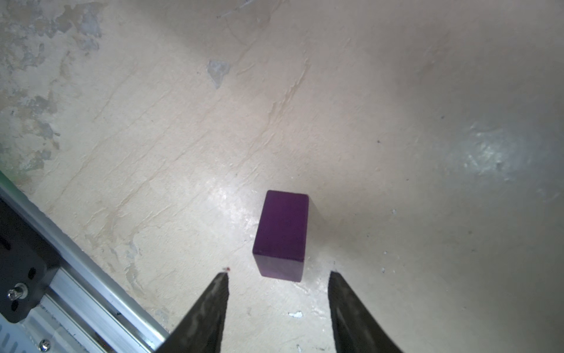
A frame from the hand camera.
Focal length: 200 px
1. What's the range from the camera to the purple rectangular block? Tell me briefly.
From the lens, the purple rectangular block is about 11.1 centimeters away.
